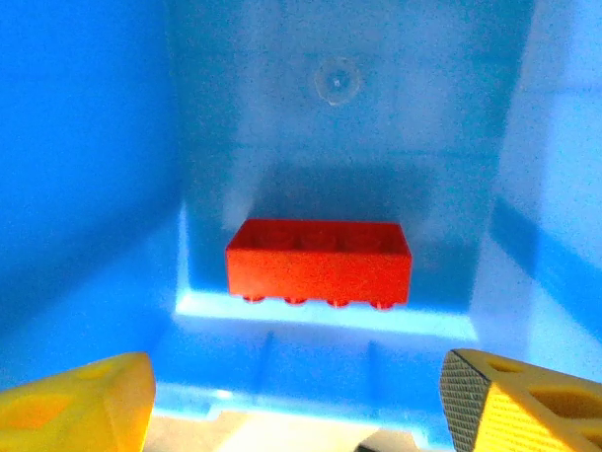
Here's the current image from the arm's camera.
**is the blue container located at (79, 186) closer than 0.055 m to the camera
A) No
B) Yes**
A

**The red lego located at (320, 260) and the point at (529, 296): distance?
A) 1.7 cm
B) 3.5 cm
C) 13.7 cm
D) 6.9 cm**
D

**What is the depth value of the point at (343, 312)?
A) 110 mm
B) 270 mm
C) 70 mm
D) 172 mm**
D

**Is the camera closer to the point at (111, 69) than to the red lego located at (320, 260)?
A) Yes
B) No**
A

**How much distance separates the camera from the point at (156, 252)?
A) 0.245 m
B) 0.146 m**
B

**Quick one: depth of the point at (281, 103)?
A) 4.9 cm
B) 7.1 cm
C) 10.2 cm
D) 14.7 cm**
D

